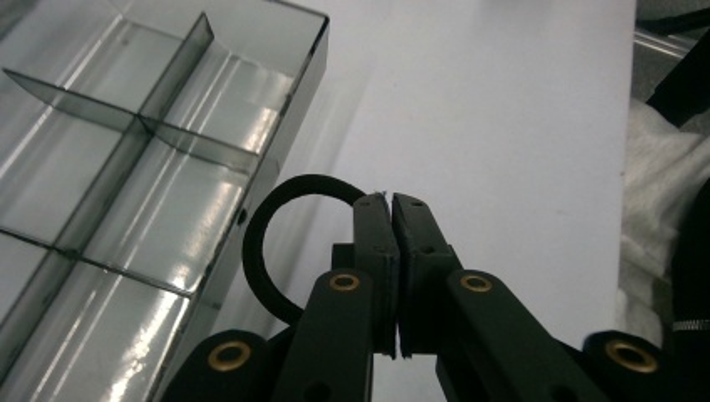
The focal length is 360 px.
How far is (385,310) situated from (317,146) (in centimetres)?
11.8

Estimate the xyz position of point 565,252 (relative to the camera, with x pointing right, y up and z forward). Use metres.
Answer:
(0.101, -0.024, 0.174)

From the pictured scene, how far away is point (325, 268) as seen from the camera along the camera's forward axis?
0.527 feet

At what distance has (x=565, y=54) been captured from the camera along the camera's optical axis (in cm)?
21.7

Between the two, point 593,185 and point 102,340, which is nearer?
point 102,340

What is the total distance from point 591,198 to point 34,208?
0.859 feet

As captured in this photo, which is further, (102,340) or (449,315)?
(102,340)

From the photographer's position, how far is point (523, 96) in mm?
203

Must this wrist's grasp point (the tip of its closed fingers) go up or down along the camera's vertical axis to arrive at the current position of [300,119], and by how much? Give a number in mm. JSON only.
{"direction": "up", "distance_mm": 46}

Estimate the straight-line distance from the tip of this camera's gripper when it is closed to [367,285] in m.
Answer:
0.046

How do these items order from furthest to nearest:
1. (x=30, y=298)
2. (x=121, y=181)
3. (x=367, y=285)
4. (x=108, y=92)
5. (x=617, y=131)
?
(x=617, y=131), (x=108, y=92), (x=121, y=181), (x=30, y=298), (x=367, y=285)

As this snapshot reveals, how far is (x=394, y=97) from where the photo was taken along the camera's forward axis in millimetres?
195

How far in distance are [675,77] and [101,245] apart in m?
0.575

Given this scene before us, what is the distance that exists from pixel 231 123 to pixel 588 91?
200 mm

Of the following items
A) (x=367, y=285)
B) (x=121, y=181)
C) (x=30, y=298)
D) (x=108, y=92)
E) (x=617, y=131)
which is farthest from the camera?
(x=617, y=131)

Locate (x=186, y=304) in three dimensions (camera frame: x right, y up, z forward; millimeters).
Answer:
(-69, -42, 149)

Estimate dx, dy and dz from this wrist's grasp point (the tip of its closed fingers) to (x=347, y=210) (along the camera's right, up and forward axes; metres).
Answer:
(-0.013, 0.003, 0.058)

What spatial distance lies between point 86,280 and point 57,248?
0.021 meters

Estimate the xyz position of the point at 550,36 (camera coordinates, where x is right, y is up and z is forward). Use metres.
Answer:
(0.119, 0.101, 0.221)

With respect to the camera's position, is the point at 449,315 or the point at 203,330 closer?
the point at 449,315

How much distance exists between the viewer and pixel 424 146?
0.611 ft

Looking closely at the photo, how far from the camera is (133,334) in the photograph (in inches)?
5.63

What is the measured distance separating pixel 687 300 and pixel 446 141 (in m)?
0.226

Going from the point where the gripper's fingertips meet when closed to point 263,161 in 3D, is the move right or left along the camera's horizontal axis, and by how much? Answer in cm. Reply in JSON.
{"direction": "left", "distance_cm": 4.2}

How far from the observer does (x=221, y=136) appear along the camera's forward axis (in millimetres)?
176

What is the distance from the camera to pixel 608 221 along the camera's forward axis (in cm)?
18.1

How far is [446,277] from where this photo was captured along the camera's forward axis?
0.247 feet
